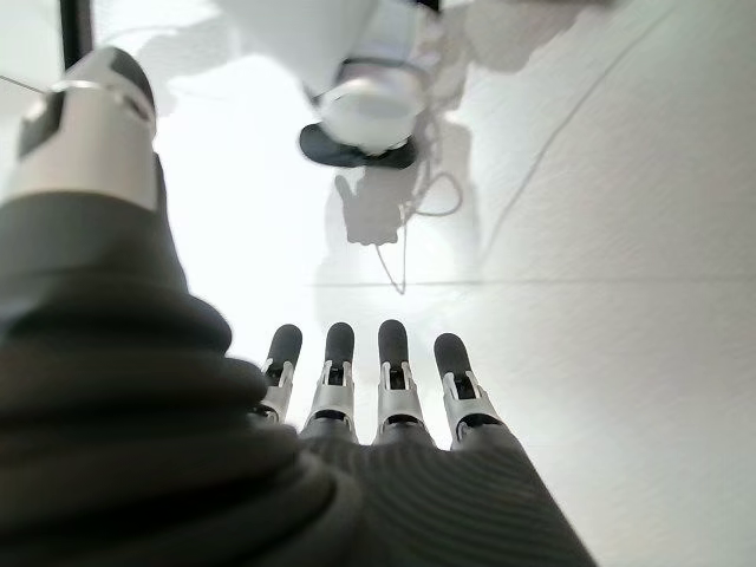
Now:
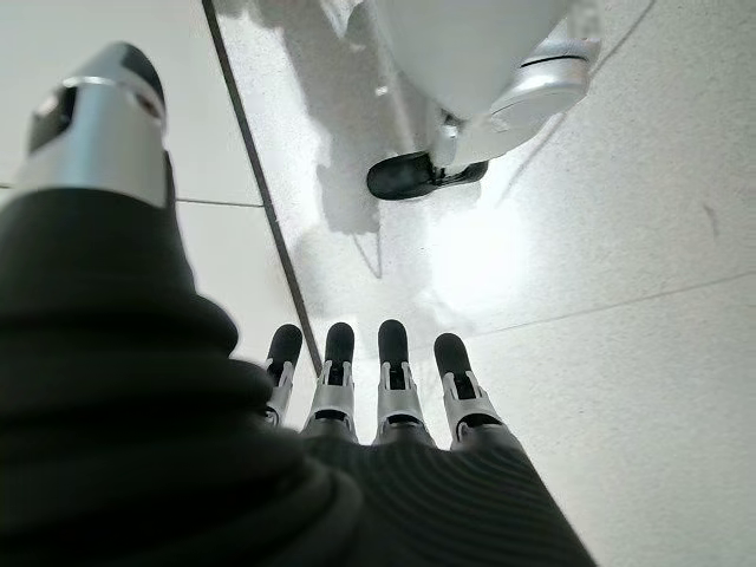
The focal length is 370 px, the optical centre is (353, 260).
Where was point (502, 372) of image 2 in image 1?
[266, 324]
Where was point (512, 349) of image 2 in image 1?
[280, 304]
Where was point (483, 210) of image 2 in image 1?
[284, 169]
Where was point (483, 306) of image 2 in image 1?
[264, 259]
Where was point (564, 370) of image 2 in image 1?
[319, 333]
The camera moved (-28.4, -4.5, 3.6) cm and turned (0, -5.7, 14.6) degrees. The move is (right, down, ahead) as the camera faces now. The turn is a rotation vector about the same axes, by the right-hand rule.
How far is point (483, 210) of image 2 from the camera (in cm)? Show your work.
Match in image 1: (284, 169)
Lens distortion: small
With the camera's turn undone = (284, 169) rotated by (0, 5.7, -14.6) degrees = (301, 186)
Disparity in x = 301 − 483 = -182 px
Pixels from centre = 301 − 353 = -52 px
Depth = (focal length × move right − pixels from centre × move ahead) ÷ disparity = (370 × (-28.4) − (-52) × 3.6) ÷ (-182) = (-10508 − (-187.2)) ÷ (-182) = -10320.8 ÷ (-182) = 56.7 cm
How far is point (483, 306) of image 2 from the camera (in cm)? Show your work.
Match in image 1: (264, 259)
Lens distortion: small
With the camera's turn undone = (264, 259) rotated by (0, 5.7, -14.6) degrees = (304, 276)
Disparity in x = 304 − 483 = -179 px
Pixels from centre = 304 − 353 = -49 px
Depth = (focal length × move right − pixels from centre × move ahead) ÷ disparity = (370 × (-28.4) − (-49) × 3.6) ÷ (-179) = (-10508 − (-176.4)) ÷ (-179) = -10331.6 ÷ (-179) = 57.7 cm
